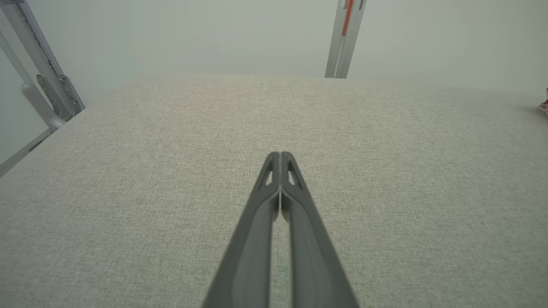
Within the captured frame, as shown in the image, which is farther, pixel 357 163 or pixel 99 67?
pixel 99 67

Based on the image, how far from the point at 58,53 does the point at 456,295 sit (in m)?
1.14

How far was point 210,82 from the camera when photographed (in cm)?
39.6

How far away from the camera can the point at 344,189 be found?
20.9 cm

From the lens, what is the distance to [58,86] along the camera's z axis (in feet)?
2.50

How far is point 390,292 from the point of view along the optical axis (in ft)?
0.49

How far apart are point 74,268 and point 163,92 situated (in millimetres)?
289

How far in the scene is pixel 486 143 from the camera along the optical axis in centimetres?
26.9

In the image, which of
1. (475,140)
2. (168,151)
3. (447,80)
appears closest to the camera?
(168,151)

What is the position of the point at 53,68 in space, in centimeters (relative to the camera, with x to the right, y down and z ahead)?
(-80.6, -28.8, 71.8)

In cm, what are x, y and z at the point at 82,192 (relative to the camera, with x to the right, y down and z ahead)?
(-18.9, 4.5, 19.9)

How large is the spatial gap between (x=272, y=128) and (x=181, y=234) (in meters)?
0.16

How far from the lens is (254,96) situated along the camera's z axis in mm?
346

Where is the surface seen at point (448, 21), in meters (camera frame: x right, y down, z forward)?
(0.535, -0.385, 0.613)

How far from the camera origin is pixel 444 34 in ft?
2.08

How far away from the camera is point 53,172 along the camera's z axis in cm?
21.9

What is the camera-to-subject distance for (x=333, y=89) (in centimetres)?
38.2

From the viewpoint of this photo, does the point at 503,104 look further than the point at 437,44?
No

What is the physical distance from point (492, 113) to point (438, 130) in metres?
0.16

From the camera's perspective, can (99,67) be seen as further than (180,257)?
Yes

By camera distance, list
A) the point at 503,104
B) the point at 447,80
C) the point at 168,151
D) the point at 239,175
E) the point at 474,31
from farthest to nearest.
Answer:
the point at 447,80 > the point at 474,31 > the point at 503,104 > the point at 168,151 > the point at 239,175

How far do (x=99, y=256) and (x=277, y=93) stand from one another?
30.5 cm

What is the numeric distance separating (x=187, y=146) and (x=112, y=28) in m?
0.70
